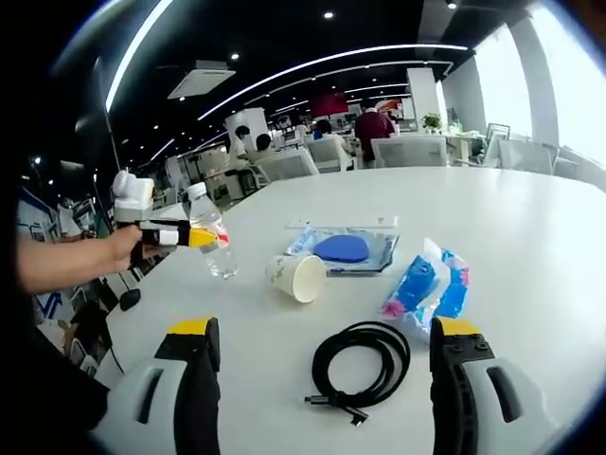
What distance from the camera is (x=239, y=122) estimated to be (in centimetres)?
467.5

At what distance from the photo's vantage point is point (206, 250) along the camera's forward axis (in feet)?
0.996

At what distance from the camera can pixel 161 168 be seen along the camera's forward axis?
14.455 ft

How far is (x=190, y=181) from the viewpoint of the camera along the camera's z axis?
4.689m

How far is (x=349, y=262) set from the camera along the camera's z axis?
35.9 cm

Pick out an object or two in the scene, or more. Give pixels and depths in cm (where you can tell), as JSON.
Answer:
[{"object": "white table", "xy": [531, 227]}, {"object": "coiled cable", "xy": [362, 365]}, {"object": "paper cup", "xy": [297, 275], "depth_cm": 28.4}, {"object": "blue packet", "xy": [428, 286]}]

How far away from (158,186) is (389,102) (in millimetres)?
7121

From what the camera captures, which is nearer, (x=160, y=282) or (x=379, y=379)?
(x=379, y=379)

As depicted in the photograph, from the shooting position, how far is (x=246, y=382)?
0.194 metres

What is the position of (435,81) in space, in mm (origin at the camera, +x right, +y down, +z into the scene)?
(3110, -4095, 3667)

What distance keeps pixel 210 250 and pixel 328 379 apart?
26.8 cm

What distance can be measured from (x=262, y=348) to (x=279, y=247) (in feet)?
0.891

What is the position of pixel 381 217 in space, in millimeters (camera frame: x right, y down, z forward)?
(155, -35, 504)

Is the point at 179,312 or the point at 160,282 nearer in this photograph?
the point at 179,312

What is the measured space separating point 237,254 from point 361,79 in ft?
20.126

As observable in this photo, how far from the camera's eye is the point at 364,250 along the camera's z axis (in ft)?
1.214

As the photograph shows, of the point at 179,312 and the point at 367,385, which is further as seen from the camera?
the point at 179,312

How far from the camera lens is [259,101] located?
488.8 centimetres
